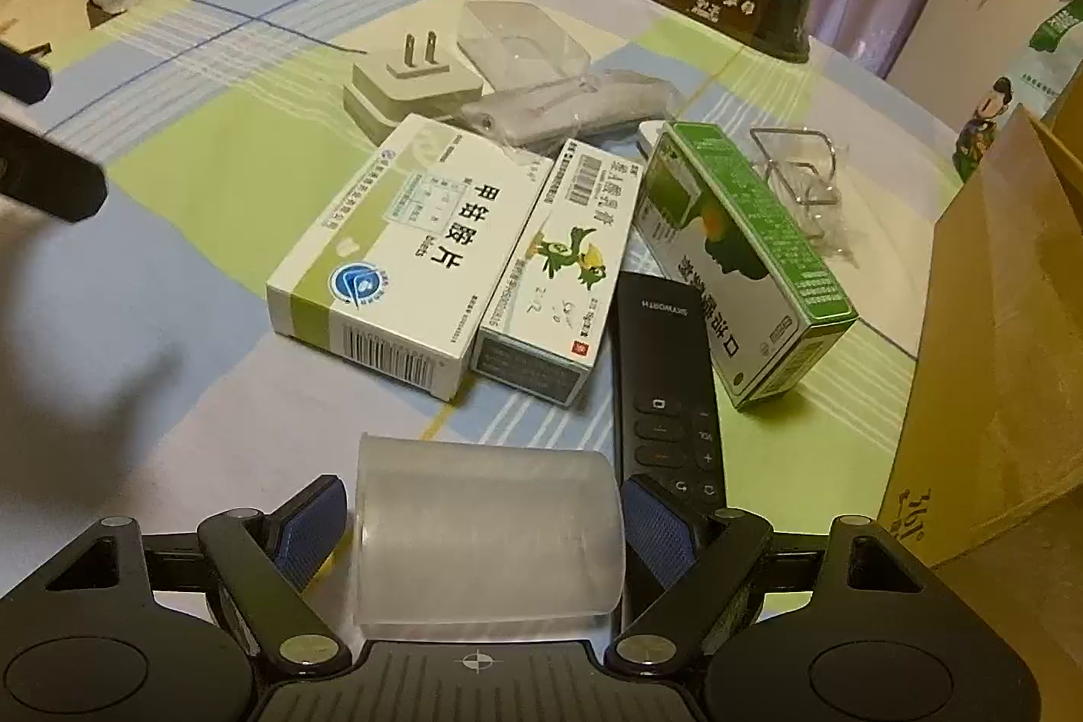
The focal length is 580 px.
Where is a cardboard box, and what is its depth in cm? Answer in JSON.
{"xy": [540, 332], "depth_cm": 18.5}
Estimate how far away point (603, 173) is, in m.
0.243
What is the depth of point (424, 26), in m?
0.355
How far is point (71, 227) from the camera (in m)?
0.214
